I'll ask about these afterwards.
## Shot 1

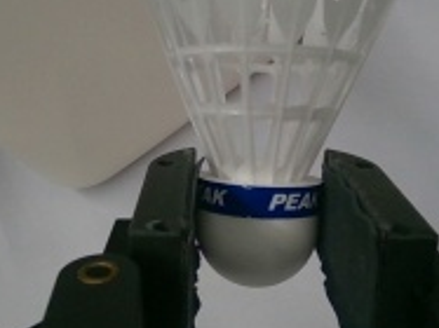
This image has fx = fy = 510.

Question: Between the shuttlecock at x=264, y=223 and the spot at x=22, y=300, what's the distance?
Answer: Around 23.6 cm.

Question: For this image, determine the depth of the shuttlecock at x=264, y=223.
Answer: 8.3 cm or so.

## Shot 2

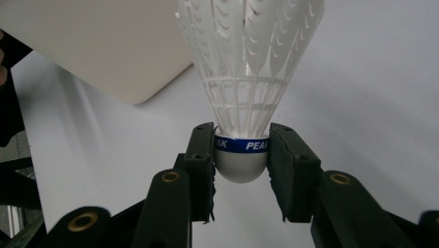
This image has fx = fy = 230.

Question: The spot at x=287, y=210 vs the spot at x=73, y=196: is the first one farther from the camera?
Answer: No

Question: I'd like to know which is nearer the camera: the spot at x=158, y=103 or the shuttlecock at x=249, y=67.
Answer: It looks like the shuttlecock at x=249, y=67 is nearer.

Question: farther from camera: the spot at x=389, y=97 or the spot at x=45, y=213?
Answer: It's the spot at x=45, y=213.

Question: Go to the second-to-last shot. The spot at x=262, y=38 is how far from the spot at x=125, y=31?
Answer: Roughly 15.8 cm.

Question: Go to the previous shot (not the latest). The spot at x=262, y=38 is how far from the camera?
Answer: I'd estimate 6.9 cm.

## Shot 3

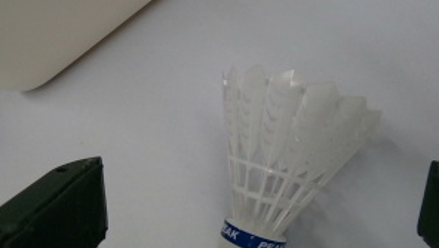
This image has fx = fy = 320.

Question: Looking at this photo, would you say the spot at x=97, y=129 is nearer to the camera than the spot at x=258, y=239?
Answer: No

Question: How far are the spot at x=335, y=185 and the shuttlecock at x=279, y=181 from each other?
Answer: The distance is about 3.9 cm.

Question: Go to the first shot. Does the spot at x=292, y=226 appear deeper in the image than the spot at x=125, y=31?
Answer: No

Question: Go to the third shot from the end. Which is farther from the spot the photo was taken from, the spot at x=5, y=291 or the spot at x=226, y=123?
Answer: The spot at x=5, y=291.

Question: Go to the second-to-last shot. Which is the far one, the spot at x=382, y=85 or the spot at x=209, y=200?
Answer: Farther: the spot at x=382, y=85

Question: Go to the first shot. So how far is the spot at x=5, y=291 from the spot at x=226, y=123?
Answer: About 25.2 cm, straight-line.

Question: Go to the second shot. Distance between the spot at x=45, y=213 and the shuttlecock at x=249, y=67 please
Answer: approx 29.8 cm

